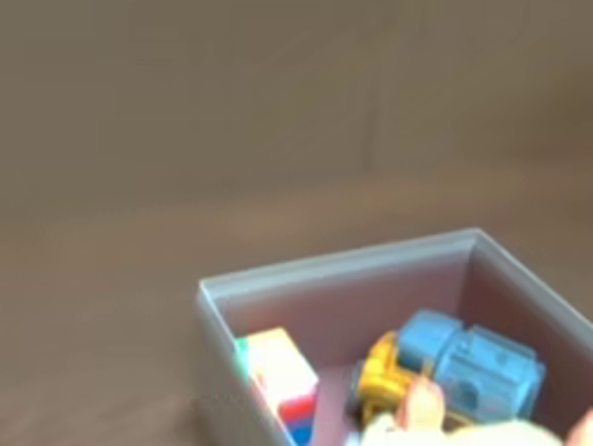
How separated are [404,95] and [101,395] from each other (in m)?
0.41

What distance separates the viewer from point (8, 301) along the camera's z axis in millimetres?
540

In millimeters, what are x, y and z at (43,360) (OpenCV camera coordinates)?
(-168, 91, 489)

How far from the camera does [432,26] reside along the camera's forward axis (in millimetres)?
700

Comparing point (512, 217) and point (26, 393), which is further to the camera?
point (512, 217)

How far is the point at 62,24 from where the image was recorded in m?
0.58

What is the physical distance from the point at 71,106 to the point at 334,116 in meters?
0.23

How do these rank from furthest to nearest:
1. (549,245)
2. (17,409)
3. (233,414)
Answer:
(549,245) > (17,409) > (233,414)

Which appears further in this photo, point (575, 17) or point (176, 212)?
point (575, 17)

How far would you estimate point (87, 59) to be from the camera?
0.60 metres

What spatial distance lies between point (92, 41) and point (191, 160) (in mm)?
135

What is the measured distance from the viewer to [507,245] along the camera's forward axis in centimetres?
67.0

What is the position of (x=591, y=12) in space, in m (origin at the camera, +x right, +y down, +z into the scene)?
(0.276, -0.195, 0.753)

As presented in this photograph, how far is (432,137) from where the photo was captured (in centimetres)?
76.1

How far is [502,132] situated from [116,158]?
38.7 cm

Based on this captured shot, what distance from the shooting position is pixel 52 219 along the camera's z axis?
0.64 metres

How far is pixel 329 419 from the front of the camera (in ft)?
1.52

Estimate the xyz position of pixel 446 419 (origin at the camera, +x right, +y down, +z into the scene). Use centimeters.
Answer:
(8.3, 11.0, 42.3)

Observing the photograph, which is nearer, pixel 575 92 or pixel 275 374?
pixel 275 374

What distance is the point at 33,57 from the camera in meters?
0.58

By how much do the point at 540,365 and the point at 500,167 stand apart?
1.327 feet

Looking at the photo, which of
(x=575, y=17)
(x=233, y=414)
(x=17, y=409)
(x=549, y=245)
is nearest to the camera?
(x=233, y=414)

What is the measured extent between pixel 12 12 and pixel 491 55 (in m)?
0.42
